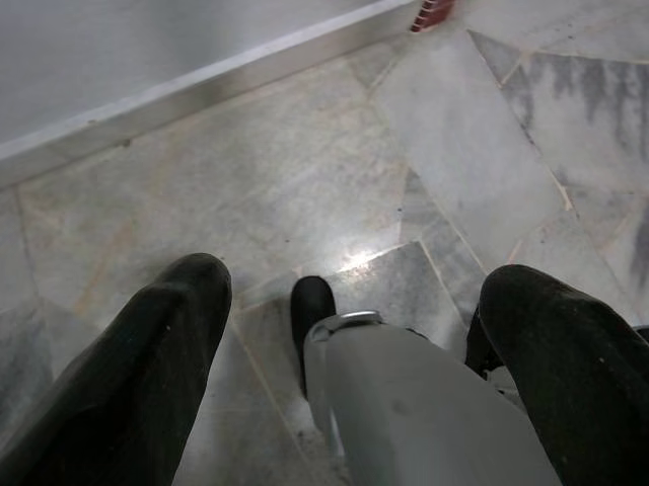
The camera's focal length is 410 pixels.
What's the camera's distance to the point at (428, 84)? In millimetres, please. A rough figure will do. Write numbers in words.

six hundred seventy-seven millimetres

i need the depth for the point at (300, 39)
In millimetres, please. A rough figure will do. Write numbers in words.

five hundred seventy-four millimetres

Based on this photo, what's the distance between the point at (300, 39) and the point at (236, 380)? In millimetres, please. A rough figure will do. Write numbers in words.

five hundred four millimetres

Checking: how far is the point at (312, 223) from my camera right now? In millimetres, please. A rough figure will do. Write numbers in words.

six hundred forty-five millimetres

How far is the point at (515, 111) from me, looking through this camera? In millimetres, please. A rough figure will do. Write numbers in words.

six hundred ninety-one millimetres

